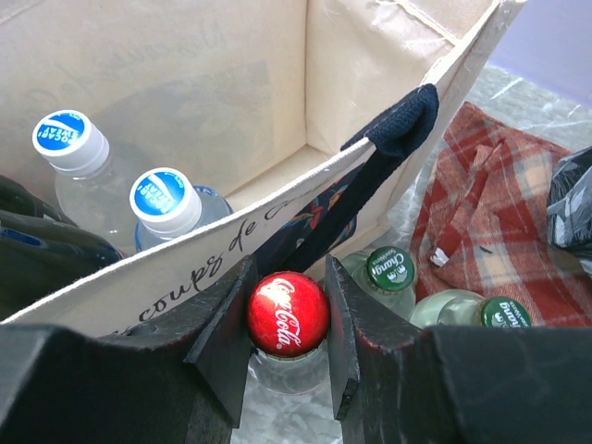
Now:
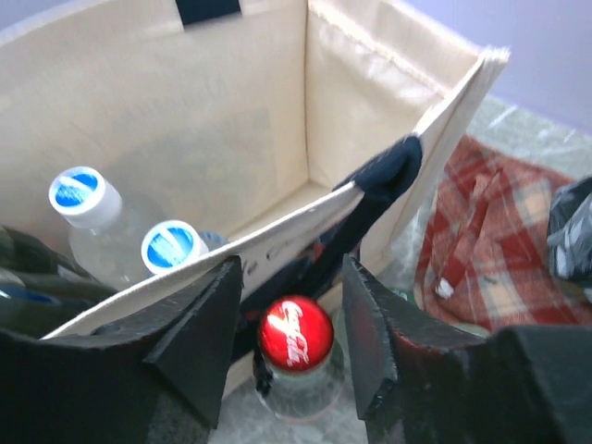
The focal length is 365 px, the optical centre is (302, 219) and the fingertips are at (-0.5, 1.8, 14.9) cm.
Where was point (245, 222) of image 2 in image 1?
[240, 185]
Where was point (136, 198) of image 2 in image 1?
[125, 148]
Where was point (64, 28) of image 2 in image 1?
out of view
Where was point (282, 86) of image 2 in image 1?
[282, 37]
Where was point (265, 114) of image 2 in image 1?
[263, 67]
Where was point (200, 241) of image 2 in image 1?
[192, 191]
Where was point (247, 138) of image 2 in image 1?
[244, 93]
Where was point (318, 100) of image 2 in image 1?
[319, 54]
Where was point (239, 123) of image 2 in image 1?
[235, 76]
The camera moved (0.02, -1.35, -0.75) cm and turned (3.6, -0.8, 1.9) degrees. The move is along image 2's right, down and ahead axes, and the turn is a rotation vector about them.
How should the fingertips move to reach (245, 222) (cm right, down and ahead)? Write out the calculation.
In image 1: (240, 185)
Lens distortion: small
Corrected for the turn = (240, 185) rotated by (-3.6, 0.8, -1.9) degrees = (245, 210)
Shift in y = 210 - 222 = -12 px
Pixels from centre = 210 - 219 = -9 px
Depth = (focal length * move down - pixels from centre * move ahead) / shift = (365 * (-1.35) - (-9) * (-0.75)) / (-12) = (-492.75 - 6.75) / (-12) = -499.5 / (-12) = 41.6 cm
Right of the camera = (x - centre x) * depth / focal length = (245 - 302) * 41.6 / 365 = -6.5 cm
Down from the camera = (y - centre y) * depth / focal length = (222 - 219) * 41.6 / 365 = 0.3 cm
From the fingertips = (right, down, depth) - fingertips = (-6.5, 0.3, 41.6) - (-0.5, 1.8, 14.9) = (-6.0, -1.5, 26.7) cm
Would closing now pinch that exact spot? no
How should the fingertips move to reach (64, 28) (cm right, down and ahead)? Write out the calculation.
In image 1: out of view, so can't triangulate
Depth by eye: about 20.1 cm
Right of the camera: about -13.3 cm
Down from the camera: about -10.7 cm
From the fingertips = (right, down, depth) - fingertips = (-13.3, -10.7, 20.1) - (-0.5, 1.8, 14.9) = (-12.8, -12.5, 5.2) cm
Would closing now pinch that exact spot? no
